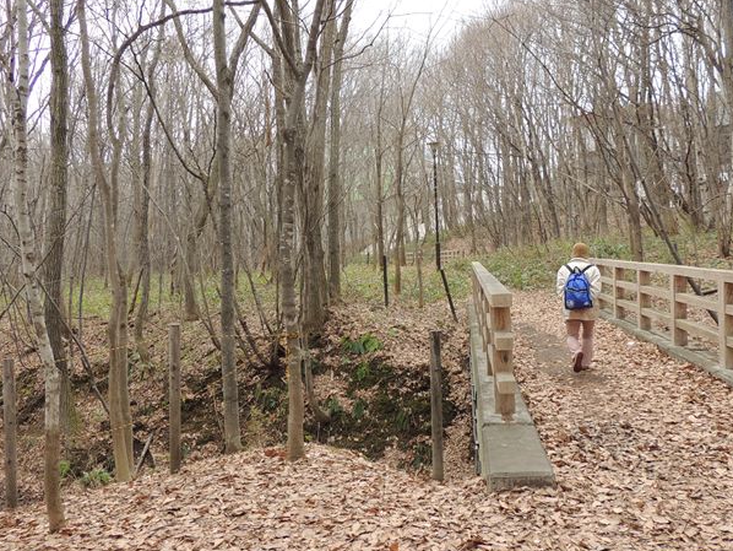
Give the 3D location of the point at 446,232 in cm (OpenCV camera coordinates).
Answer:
(483, -258, 3457)

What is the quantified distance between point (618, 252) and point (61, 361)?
14521mm

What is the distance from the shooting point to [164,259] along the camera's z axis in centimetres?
1755

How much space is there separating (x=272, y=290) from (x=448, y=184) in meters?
20.3

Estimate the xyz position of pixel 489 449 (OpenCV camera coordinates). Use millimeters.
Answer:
(986, 1388, 4590)

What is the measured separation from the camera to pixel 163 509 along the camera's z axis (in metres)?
4.54

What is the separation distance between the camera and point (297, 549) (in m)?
3.54

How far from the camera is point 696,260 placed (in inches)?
562

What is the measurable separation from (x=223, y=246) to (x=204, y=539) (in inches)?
118

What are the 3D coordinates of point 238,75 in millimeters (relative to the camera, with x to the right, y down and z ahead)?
(-2972, -4656, 13612)

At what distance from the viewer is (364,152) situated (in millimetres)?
30722

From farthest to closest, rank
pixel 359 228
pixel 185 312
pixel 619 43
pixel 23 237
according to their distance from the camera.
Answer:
pixel 359 228 > pixel 185 312 > pixel 619 43 > pixel 23 237

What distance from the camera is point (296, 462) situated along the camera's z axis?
213 inches

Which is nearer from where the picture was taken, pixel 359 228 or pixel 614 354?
pixel 614 354

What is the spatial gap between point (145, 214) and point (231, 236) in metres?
5.51

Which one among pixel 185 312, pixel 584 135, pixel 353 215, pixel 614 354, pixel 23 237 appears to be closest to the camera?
pixel 23 237

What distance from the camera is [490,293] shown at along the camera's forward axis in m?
4.98

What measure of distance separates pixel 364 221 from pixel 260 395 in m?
31.2

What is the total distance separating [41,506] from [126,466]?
2.85 feet

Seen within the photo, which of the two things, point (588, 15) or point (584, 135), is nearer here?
point (588, 15)

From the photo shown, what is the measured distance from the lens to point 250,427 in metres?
8.99

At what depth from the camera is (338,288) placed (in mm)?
13000

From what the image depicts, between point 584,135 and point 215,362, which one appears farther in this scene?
point 584,135
